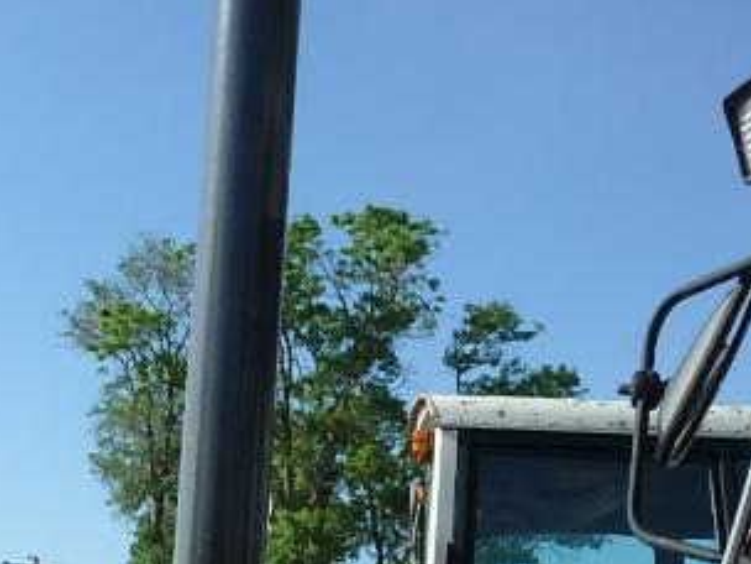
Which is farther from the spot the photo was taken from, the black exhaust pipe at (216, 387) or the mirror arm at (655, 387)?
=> mirror arm
